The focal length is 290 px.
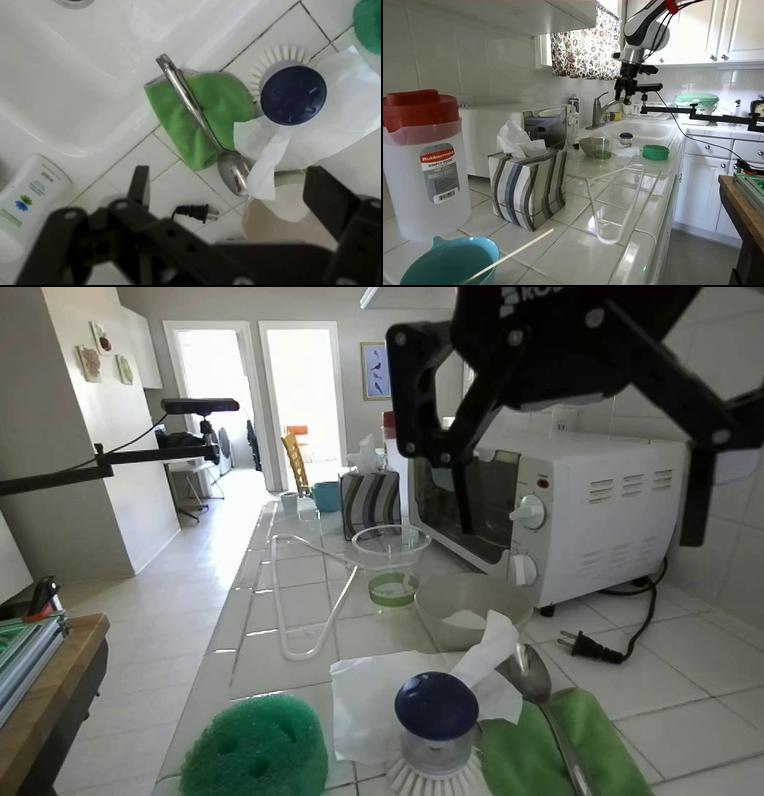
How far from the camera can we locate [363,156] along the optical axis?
14.89 inches

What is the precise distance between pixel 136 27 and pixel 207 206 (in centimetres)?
32.6

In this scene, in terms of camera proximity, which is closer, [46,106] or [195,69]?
[195,69]

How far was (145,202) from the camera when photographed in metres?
0.130

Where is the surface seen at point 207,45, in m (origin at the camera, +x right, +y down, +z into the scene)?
(0.018, -0.109, 0.328)

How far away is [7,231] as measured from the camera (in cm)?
32.1

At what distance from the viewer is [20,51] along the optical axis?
50.1 cm

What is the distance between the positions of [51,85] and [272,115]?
0.390 metres

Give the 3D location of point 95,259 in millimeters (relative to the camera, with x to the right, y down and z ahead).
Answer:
(-38, 46, 113)

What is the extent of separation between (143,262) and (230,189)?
29.7 centimetres

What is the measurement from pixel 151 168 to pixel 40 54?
0.325 meters

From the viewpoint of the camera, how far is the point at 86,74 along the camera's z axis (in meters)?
0.546

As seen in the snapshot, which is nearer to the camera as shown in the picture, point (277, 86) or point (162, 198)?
point (277, 86)

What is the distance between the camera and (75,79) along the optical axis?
54.3 centimetres

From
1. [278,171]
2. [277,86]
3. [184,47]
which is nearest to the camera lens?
[277,86]

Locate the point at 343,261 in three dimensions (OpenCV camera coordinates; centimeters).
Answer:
(4.0, 3.1, 7.9)

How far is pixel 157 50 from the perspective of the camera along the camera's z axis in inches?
20.04

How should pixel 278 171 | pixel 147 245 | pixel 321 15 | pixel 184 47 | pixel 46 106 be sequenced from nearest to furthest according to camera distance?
1. pixel 147 245
2. pixel 321 15
3. pixel 184 47
4. pixel 278 171
5. pixel 46 106

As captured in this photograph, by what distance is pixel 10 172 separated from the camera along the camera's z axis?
0.439 m

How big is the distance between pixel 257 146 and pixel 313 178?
0.192 m

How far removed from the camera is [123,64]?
530 mm

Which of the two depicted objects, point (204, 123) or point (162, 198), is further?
point (162, 198)

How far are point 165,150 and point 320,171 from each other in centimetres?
26.1
